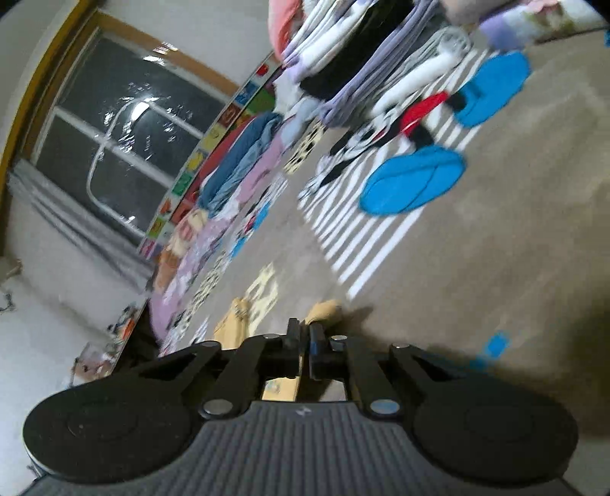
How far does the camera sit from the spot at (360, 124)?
The camera is 40.2 centimetres from the spot at (360, 124).
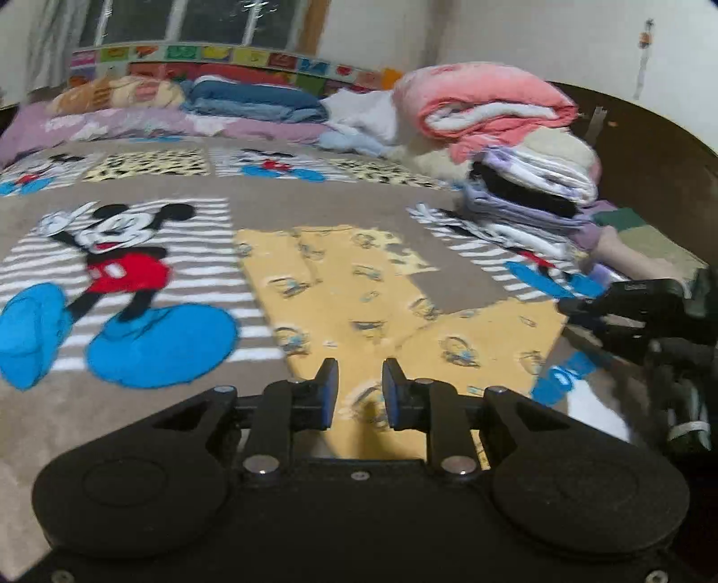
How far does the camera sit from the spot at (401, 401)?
The camera is 9.9 centimetres from the spot at (401, 401).
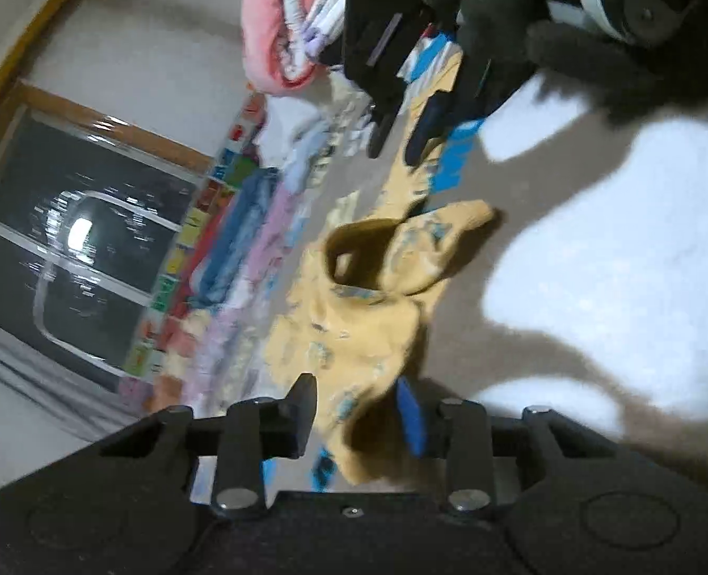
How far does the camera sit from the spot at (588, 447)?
The camera is 7.1 centimetres from the spot at (588, 447).
